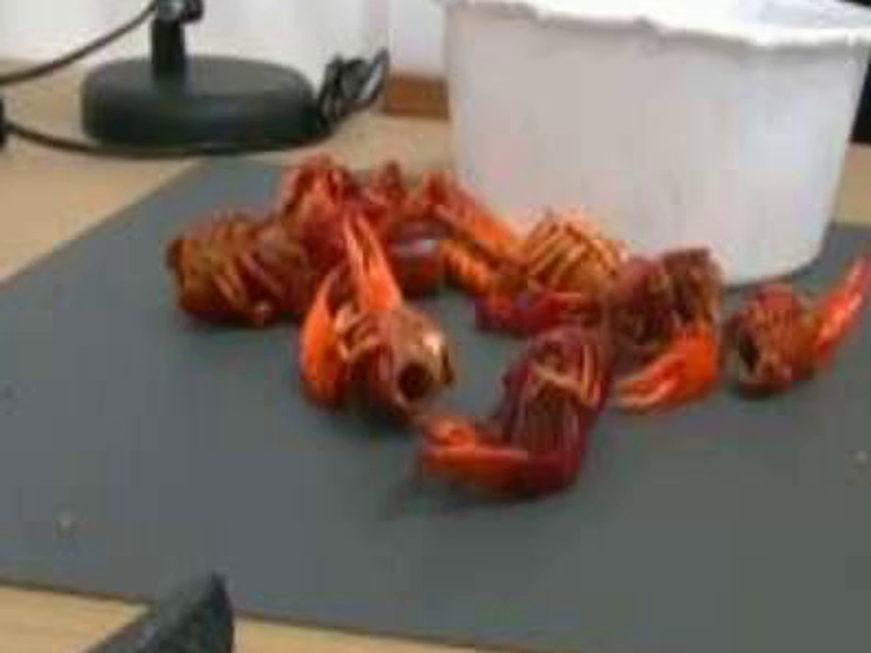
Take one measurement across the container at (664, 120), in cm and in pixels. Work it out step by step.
Real span: about 18.2 cm
Edge pixels: (450, 88), (846, 149)
Span in the image = sqrt((846 - 450)^2 + (149 - 88)^2) = 401 px
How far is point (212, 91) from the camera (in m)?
0.647
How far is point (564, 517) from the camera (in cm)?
31.0
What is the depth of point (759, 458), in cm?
35.2
